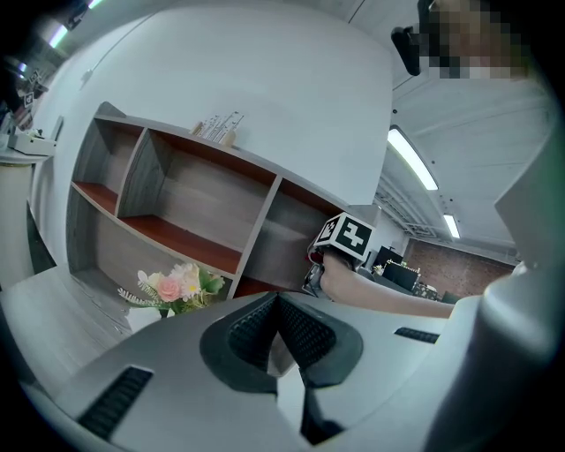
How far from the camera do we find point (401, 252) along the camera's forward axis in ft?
13.322

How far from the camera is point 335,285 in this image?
20.4 cm

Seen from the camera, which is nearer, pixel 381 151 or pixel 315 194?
pixel 315 194

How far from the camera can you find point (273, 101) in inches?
12.88

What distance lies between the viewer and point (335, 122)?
14.64 inches

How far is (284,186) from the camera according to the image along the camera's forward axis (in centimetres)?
29.3

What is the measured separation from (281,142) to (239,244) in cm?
31.9

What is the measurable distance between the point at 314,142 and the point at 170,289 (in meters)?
0.499

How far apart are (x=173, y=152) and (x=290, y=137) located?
1.117 ft

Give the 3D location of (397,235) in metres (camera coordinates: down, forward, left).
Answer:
(0.336, 3.893, -4.121)

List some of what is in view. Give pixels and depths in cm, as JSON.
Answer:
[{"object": "shelf", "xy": [176, 234], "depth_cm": 27.6}]

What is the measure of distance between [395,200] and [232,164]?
4170mm

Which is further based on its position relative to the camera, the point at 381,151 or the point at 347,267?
the point at 381,151

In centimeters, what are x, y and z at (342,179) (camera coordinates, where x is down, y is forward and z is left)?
(-15.2, 40.1, -19.8)

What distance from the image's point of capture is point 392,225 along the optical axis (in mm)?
3777

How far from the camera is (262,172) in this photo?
0.255 metres

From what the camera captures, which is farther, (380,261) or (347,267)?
(380,261)

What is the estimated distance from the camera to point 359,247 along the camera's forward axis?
0.195 m
